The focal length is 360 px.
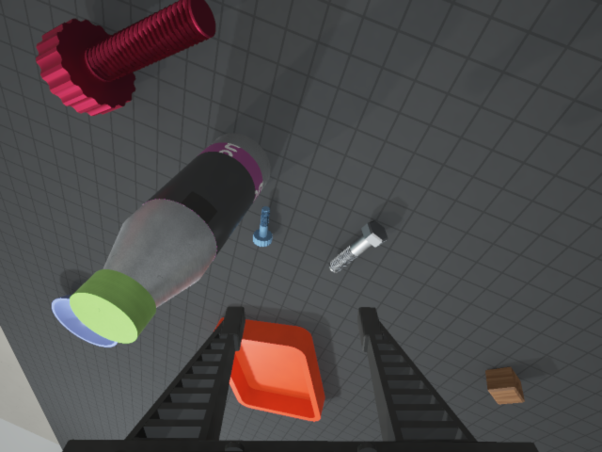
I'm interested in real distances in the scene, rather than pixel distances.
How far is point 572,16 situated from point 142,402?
664 millimetres

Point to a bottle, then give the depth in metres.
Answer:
[172, 238], 0.159 metres

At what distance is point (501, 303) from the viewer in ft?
0.840

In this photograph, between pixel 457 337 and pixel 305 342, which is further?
pixel 305 342

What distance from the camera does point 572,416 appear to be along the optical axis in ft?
1.006

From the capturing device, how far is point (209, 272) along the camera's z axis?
0.327 metres

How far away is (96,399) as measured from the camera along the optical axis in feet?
2.046

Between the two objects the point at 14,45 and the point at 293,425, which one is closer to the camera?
the point at 14,45

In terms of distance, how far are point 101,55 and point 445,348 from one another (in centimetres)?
31.6

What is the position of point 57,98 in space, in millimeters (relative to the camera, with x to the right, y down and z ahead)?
(-173, -91, 257)

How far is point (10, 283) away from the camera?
45.2cm

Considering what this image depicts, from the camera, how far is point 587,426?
309 mm

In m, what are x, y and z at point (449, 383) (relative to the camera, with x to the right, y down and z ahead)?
(0.134, 0.142, 0.327)

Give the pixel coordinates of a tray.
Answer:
(277,371)

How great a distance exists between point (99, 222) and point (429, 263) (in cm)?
28.5

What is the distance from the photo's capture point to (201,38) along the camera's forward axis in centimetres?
17.5

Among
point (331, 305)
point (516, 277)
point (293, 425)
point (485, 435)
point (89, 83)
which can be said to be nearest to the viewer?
point (89, 83)

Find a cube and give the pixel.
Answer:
(504, 385)

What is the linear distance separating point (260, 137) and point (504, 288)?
0.194 meters

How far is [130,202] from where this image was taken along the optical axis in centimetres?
30.1

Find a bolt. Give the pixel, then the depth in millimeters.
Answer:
(263,233), 266 millimeters
